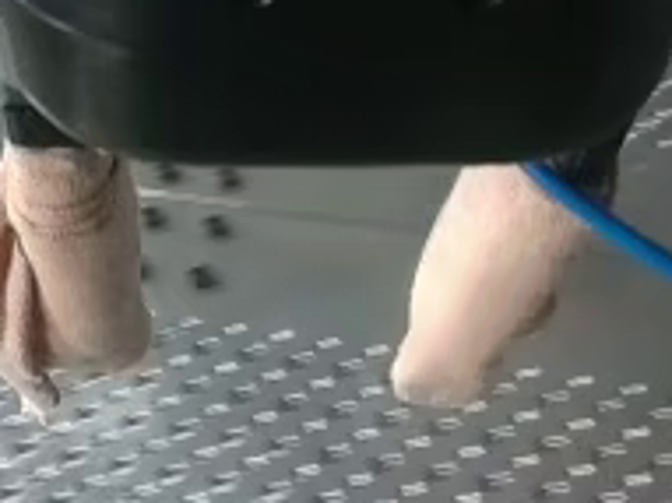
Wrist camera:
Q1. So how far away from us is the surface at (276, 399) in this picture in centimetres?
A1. 42.9 centimetres.

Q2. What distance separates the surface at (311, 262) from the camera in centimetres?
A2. 47.4 centimetres.

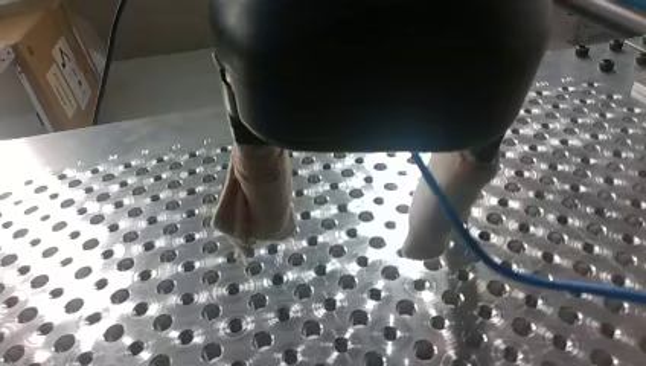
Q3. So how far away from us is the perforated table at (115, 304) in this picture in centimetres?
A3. 20.7 centimetres.

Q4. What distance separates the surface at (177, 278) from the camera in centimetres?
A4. 21.6 centimetres.

